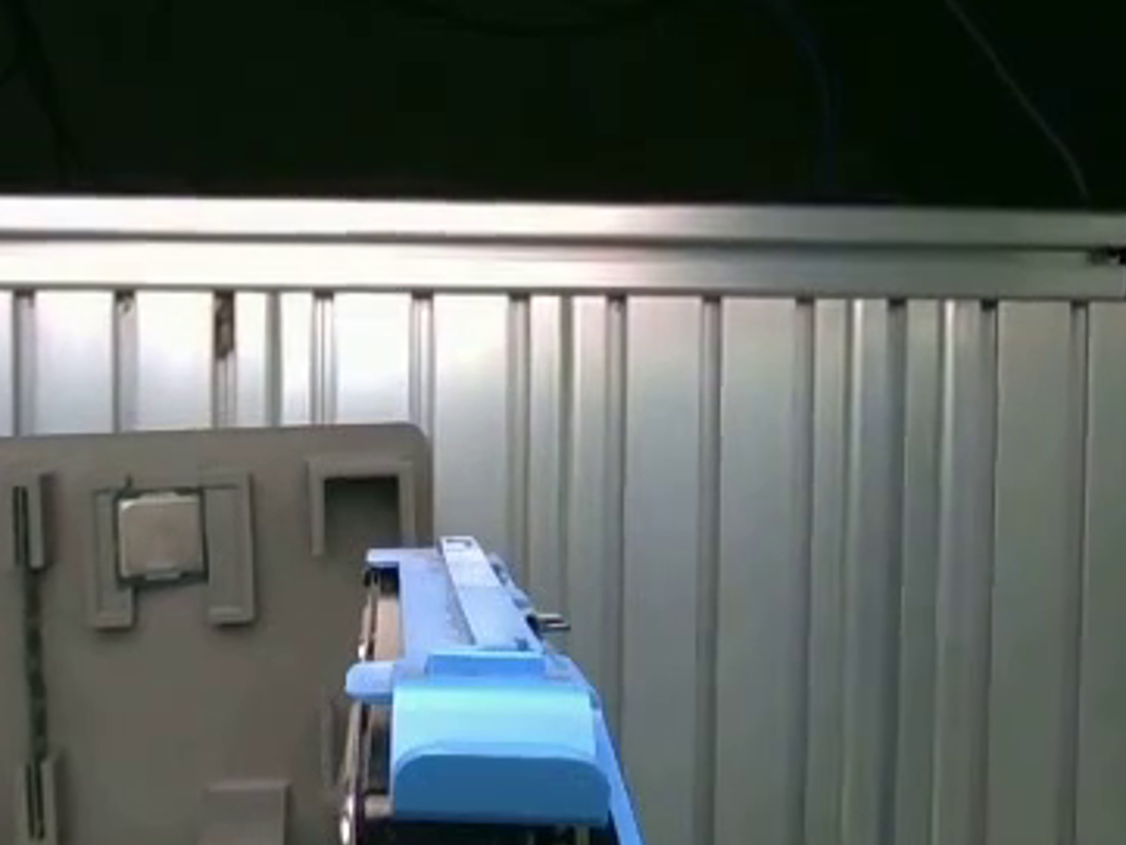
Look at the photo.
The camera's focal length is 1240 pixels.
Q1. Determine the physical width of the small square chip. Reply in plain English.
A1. Best guess: 32 millimeters.

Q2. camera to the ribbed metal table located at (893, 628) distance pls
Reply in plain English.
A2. Looks like 519 millimeters.

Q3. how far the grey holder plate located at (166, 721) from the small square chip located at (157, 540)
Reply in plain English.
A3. Somewhere around 74 millimeters.

